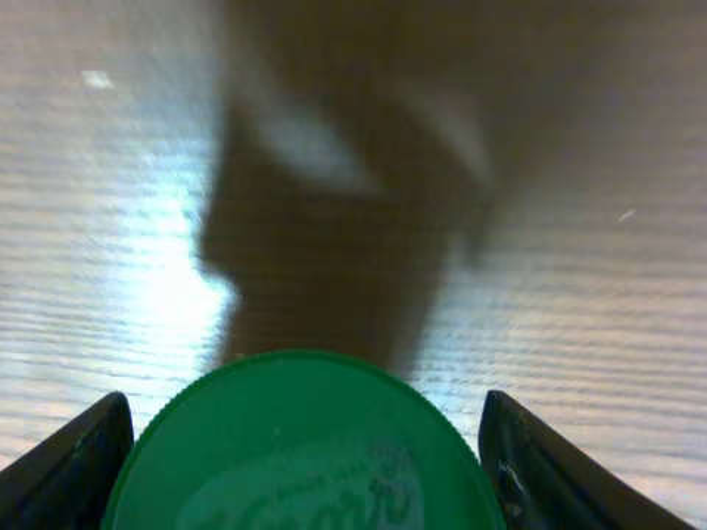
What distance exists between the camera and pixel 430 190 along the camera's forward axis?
0.108 metres

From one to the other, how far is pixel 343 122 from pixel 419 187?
22 mm

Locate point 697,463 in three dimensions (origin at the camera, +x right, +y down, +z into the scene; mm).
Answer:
(98, 57, 148)

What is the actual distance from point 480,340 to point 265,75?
8.3cm

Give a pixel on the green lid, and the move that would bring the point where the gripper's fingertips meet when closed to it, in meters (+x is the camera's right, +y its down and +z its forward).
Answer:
[299,440], offset (0.002, -0.007, -0.020)

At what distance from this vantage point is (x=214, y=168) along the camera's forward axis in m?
0.104

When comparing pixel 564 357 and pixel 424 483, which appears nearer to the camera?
pixel 424 483

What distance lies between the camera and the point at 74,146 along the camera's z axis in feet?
0.332

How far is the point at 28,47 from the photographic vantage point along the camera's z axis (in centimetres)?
9.1

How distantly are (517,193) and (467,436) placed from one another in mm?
74

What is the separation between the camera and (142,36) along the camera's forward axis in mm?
91

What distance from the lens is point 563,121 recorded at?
0.331 feet

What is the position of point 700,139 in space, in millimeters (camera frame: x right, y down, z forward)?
(69, -25, 103)

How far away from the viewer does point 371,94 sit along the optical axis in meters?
0.098

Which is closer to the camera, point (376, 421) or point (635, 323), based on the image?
point (376, 421)

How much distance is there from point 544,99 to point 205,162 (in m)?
0.072

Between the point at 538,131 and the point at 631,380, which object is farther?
the point at 631,380

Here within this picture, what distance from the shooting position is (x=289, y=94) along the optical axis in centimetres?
9.7
